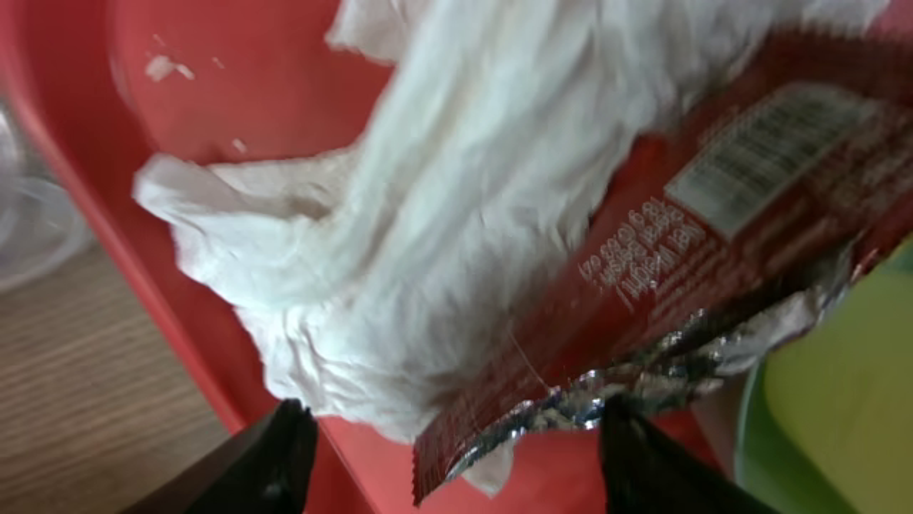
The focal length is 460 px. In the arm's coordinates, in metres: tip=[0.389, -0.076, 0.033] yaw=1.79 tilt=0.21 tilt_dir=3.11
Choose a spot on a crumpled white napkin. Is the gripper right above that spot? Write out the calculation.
Crumpled white napkin: pixel (430, 243)
Where the gripper would land: (448, 354)
Gap right in the image ≈ -0.004 m
Gap up in the image ≈ 0.032 m
Image right, in the arm's axes = (cos(yaw), sin(yaw)) = (cos(1.79), sin(1.79)) = (-0.217, 0.976)
Image up, in the arm's axes = (-sin(yaw), cos(yaw)) = (-0.976, -0.217)
Move = gap right · image right + gap up · image up = -0.004 · (-0.217, 0.976) + 0.032 · (-0.976, -0.217) = (-0.030, -0.011) m
Target = tip + move = (0.389, -0.076) + (-0.030, -0.011) = (0.359, -0.087) m
Distance to move = √((-0.030)² + (-0.011)²) = 0.032 m
Lined up (within 0.02 m)? 0.032 ≥ 0.02, so no
